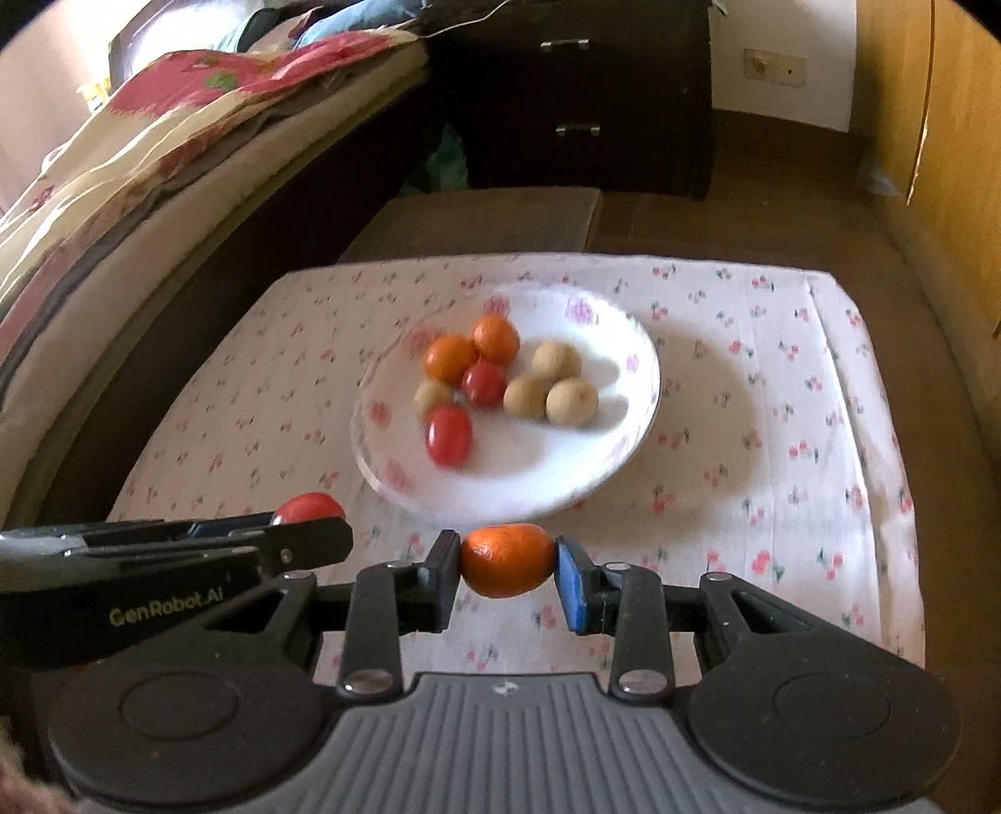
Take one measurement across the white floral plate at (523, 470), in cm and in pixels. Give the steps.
Real span ~ 18.4 cm
Opposite edges: (365, 476), (648, 336)
Span in the image = sqrt((648 - 365)**2 + (476 - 336)**2) = 316 px
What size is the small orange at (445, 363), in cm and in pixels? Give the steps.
Real span ~ 3.4 cm
Opposite edges: (434, 379), (465, 337)
Span in the image = sqrt((465 - 434)**2 + (379 - 337)**2) = 52 px
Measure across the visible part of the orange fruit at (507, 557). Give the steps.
Real span ~ 2.1 cm
Opposite edges: (504, 525), (511, 596)
Span in the image = sqrt((511 - 504)**2 + (596 - 525)**2) = 71 px
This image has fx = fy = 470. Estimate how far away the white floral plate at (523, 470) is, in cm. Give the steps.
Distance from the camera = focal length * real span / span in the image = 470 * 18.4 / 316 = 27.4 cm
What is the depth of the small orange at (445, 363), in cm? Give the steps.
Distance from the camera = focal length * real span / span in the image = 470 * 3.4 / 52 = 30.7 cm
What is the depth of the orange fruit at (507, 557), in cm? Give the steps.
Distance from the camera = focal length * real span / span in the image = 470 * 2.1 / 71 = 13.9 cm
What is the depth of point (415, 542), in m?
0.258
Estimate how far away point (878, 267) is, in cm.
69.4
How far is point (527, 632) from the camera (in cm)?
21.7
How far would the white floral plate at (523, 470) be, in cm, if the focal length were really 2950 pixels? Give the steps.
Distance from the camera = focal length * real span / span in the image = 2950 * 18.4 / 316 = 171.8 cm
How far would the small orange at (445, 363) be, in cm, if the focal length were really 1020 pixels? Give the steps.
Distance from the camera = focal length * real span / span in the image = 1020 * 3.4 / 52 = 66.7 cm
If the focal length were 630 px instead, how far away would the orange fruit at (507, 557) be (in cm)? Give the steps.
Distance from the camera = focal length * real span / span in the image = 630 * 2.1 / 71 = 18.6 cm
